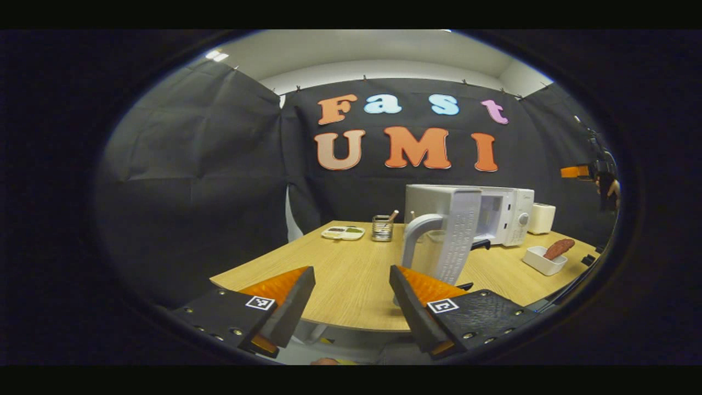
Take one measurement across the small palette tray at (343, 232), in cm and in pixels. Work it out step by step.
Physical span: about 18.4 cm
Edge pixels: (322, 231), (364, 234)
Apparent span = sqrt((364 - 322)^2 + (234 - 231)^2) = 42 px
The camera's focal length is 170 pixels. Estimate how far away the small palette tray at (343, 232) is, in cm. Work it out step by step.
Distance = focal length * physical span / apparent span = 170 * 18.4 / 42 = 74.5 cm
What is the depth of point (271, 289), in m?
0.099
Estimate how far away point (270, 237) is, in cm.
105.3
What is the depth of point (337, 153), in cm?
105.3
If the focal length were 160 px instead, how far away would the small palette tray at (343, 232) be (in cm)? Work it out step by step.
Distance = focal length * physical span / apparent span = 160 * 18.4 / 42 = 70.1 cm
